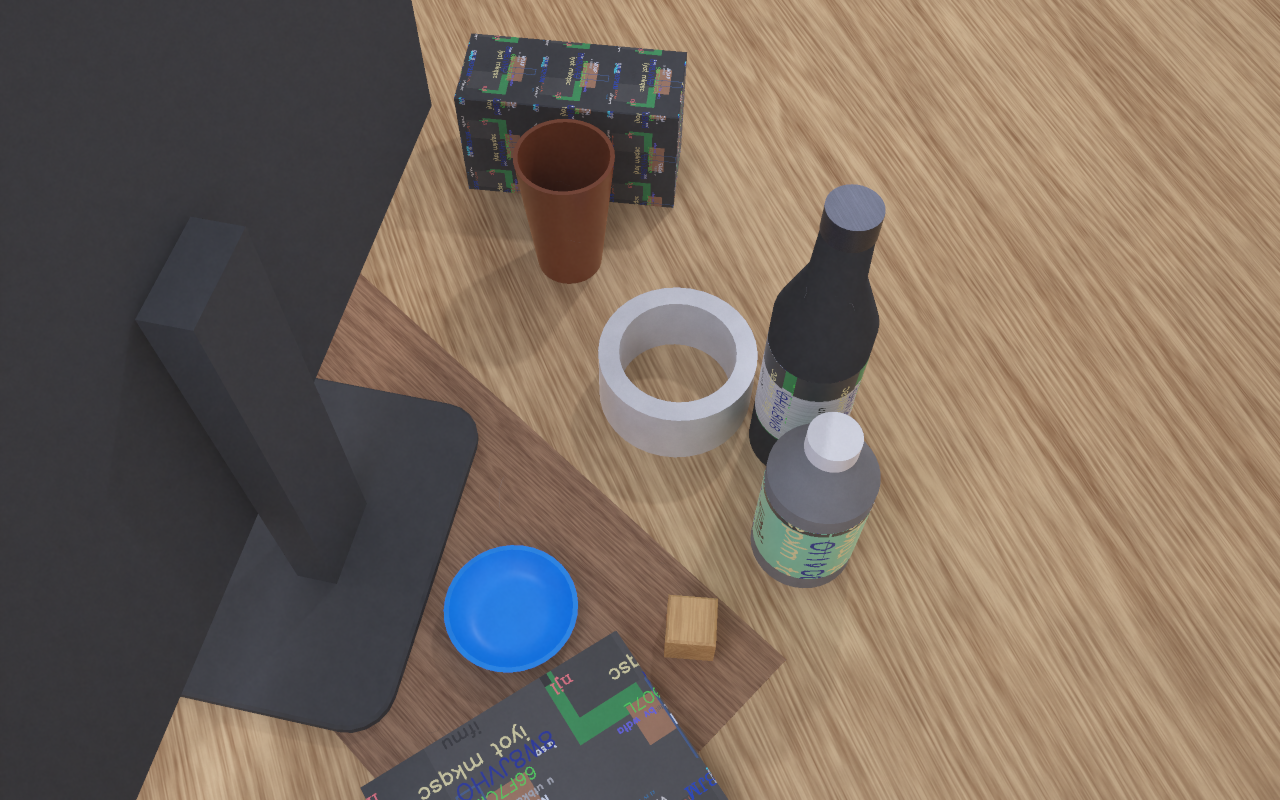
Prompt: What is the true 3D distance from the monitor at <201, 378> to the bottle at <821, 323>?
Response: about 31.1 cm

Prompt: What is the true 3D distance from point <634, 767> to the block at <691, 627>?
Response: about 8.4 cm

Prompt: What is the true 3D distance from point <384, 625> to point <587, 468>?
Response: about 16.2 cm

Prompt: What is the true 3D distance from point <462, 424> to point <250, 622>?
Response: about 17.8 cm

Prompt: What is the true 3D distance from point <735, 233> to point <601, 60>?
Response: about 15.8 cm

